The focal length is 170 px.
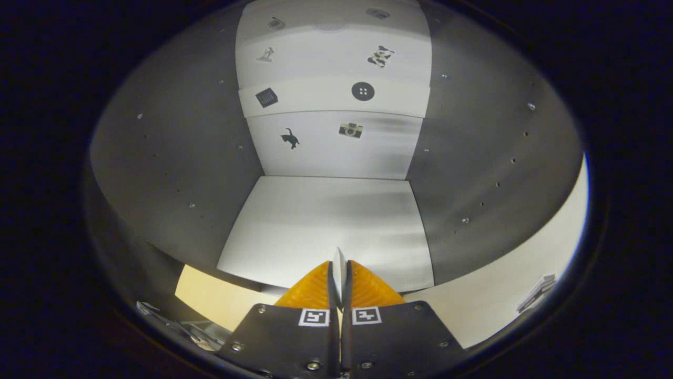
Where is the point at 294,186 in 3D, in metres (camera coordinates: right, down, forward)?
(-0.110, -0.028, 0.398)

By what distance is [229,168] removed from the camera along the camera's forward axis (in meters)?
0.296

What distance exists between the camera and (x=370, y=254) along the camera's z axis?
0.281 meters

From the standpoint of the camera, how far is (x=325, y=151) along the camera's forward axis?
39.5 centimetres

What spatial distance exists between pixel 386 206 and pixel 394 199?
3.1 cm

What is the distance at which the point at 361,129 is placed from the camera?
34.7 centimetres

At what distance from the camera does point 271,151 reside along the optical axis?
395 millimetres

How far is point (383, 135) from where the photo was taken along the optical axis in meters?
0.353

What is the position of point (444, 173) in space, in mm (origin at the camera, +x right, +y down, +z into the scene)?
(167, -42, 241)

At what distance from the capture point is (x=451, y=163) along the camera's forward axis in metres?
0.219

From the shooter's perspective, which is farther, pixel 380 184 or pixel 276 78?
pixel 380 184

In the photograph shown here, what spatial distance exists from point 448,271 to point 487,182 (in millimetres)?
155

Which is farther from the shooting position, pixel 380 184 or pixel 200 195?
pixel 380 184

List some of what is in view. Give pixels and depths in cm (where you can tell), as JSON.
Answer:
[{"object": "round black button sticker", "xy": [363, 91], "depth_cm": 27.8}, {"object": "black cat", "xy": [289, 138], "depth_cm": 36.9}, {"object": "white back panel", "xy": [336, 152], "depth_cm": 39.6}, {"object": "cabinet floor", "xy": [326, 226], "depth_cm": 31.9}, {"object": "dark square sticker", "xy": [266, 97], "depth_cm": 28.6}, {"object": "open cabinet", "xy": [173, 173]}]

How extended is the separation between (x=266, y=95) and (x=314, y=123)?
134mm

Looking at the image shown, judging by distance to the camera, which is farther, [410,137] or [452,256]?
[410,137]

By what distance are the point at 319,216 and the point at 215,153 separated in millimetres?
249

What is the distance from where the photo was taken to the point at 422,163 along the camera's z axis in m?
0.329
